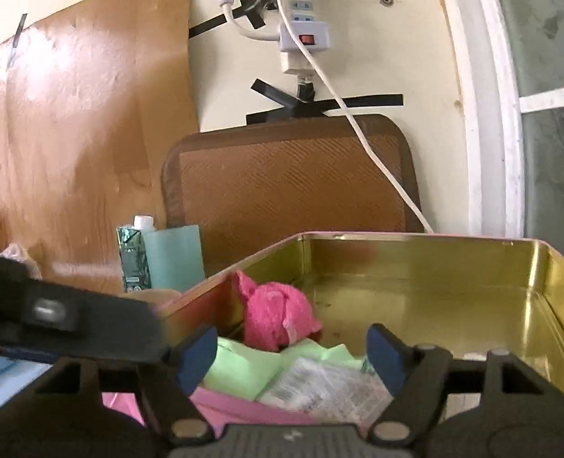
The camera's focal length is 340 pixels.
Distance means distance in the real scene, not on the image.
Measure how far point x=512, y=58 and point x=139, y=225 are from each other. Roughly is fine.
About 57 centimeters
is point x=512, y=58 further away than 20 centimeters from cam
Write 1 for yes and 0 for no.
1
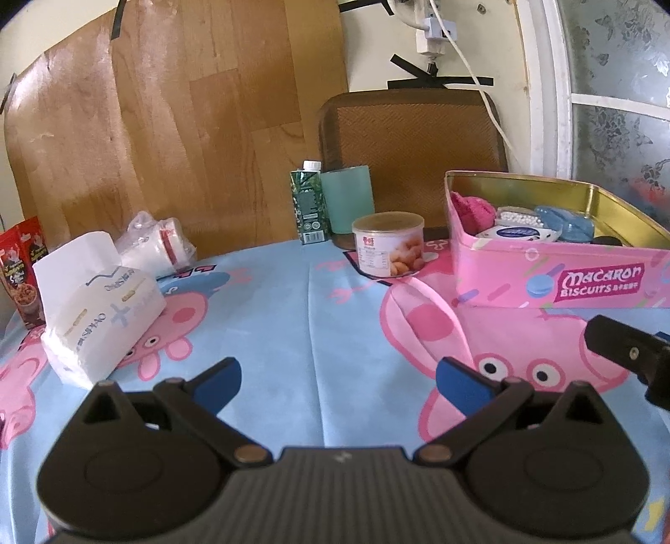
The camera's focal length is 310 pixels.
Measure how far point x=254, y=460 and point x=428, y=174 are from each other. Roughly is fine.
About 54 centimeters
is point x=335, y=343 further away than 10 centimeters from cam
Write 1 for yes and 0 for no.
1
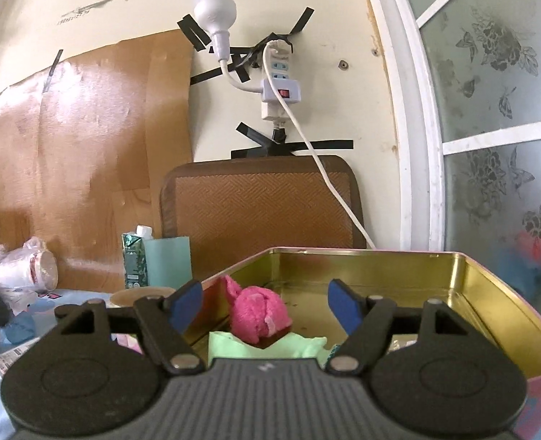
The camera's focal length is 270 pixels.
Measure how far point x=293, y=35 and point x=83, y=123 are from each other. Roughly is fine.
About 48 centimeters
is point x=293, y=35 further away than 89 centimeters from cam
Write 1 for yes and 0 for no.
0
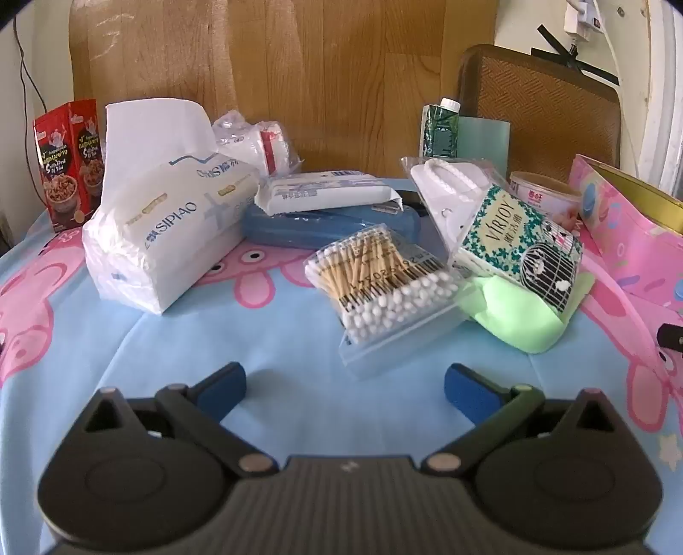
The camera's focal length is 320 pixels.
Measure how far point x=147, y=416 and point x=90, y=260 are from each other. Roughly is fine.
About 17 centimeters
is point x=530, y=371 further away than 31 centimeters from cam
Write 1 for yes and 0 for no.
0
